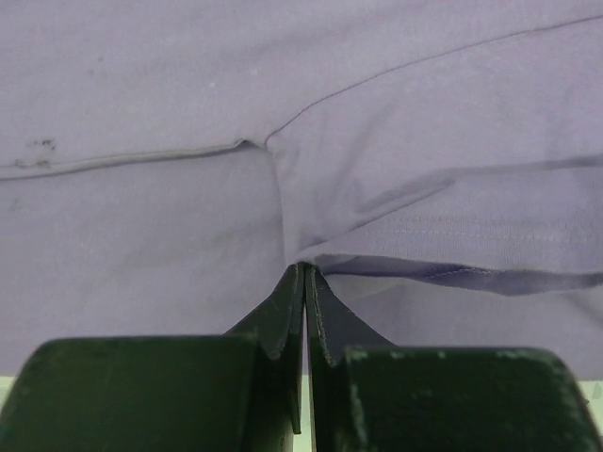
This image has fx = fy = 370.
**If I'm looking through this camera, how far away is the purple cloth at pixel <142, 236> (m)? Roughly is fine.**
I'd say 0.18 meters.

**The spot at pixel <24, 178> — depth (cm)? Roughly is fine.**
Approximately 18 centimeters.

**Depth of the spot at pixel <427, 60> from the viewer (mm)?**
It's about 161 millimeters away.

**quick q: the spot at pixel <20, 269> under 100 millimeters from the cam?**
No

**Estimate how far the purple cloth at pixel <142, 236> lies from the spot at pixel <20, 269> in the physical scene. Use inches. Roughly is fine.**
Somewhere around 3 inches.

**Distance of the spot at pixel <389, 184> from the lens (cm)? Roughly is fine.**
Looks like 17 centimeters.

